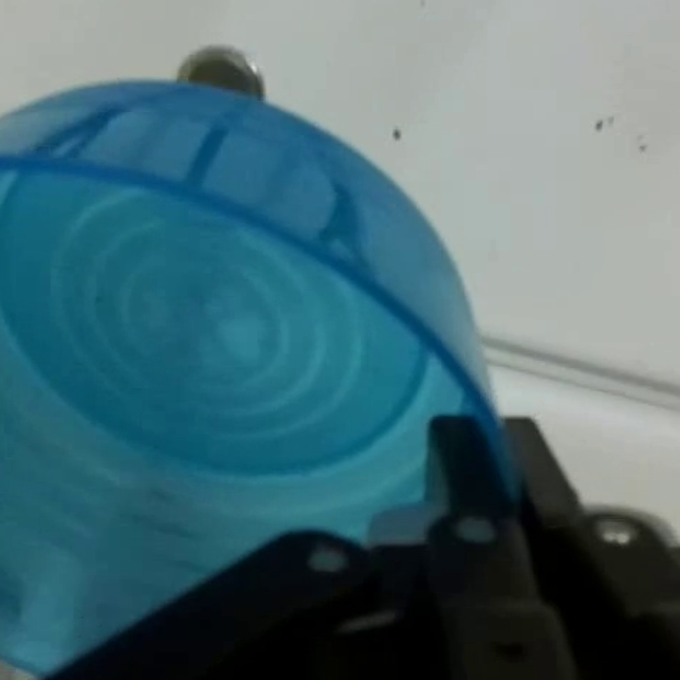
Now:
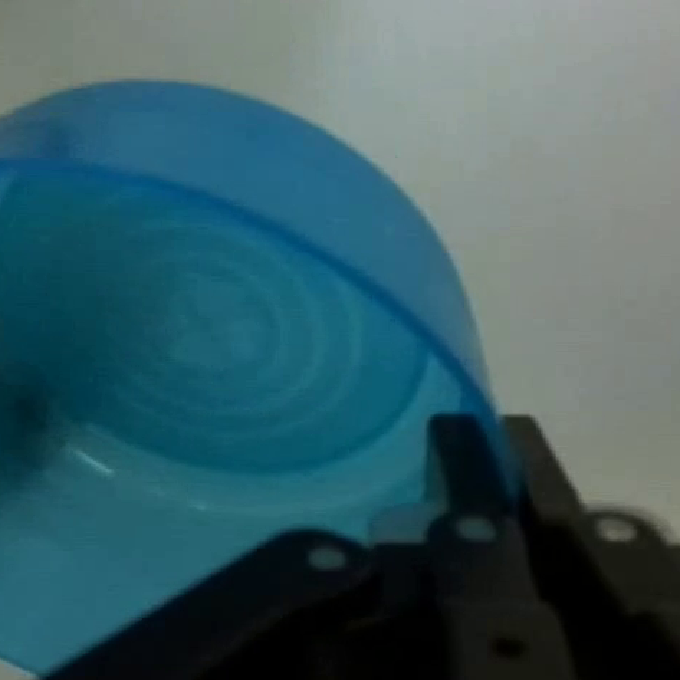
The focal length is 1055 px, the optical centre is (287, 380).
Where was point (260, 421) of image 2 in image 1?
moved
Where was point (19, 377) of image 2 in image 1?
moved
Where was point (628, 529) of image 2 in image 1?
on the gripper
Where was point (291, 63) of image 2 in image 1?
out of view
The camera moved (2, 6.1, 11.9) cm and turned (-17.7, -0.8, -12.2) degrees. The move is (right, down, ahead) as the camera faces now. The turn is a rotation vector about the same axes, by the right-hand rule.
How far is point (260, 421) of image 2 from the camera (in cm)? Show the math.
In image 1: it moved, so can't triangulate
Depth ≈ 21.5 cm
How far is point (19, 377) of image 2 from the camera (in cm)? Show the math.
In image 1: it moved, so can't triangulate
Depth ≈ 21.5 cm
